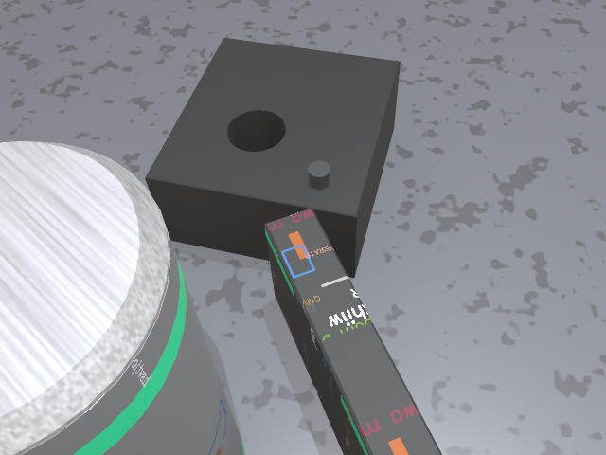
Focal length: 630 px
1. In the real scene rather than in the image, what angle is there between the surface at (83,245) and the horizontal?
0°.
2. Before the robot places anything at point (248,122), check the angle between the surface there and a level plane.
90°.
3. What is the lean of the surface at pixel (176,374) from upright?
0°.
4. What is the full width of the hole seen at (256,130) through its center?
0.9in.
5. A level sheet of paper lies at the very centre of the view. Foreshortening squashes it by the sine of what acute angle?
52°.
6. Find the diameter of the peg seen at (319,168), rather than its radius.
0.3in.
